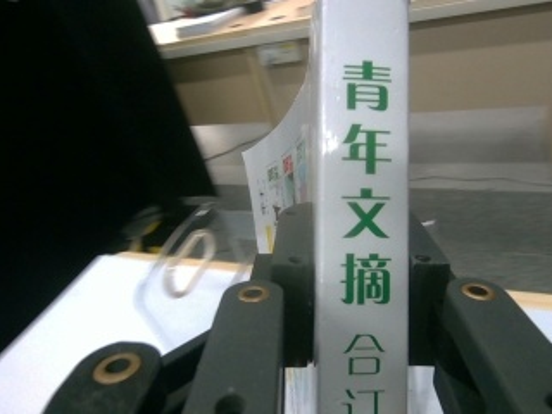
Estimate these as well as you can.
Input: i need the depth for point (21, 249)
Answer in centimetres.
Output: 137
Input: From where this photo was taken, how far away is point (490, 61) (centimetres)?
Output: 126
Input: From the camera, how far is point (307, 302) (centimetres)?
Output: 8
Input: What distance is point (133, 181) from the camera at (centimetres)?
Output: 179
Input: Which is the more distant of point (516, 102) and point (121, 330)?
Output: point (516, 102)
